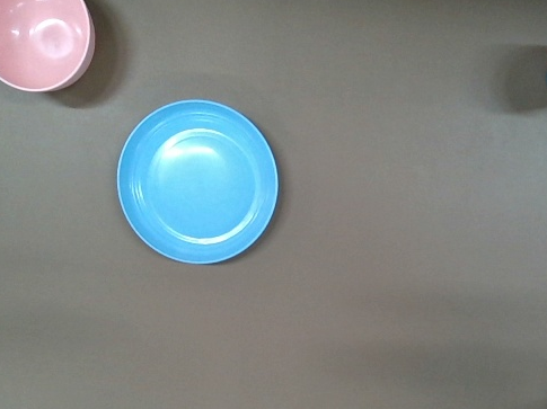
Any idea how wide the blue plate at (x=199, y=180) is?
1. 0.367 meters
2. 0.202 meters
2
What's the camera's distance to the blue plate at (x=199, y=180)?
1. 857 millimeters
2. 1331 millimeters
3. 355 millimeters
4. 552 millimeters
4
